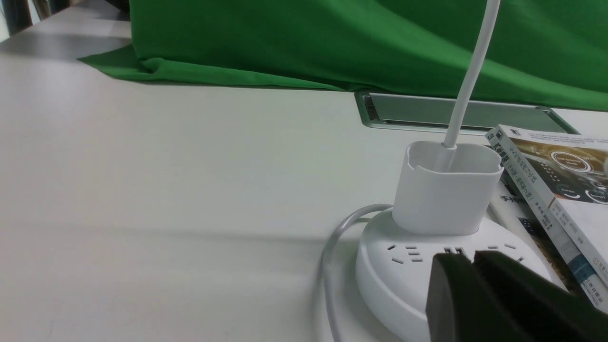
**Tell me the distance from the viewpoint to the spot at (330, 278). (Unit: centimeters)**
About 31.4 cm.

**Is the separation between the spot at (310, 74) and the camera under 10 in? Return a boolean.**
False

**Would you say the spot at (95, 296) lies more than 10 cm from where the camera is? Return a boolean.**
True

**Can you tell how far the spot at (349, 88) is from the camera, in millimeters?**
About 617 mm.

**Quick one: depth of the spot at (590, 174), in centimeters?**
About 40.1 cm.

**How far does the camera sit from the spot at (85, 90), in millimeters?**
About 551 mm.

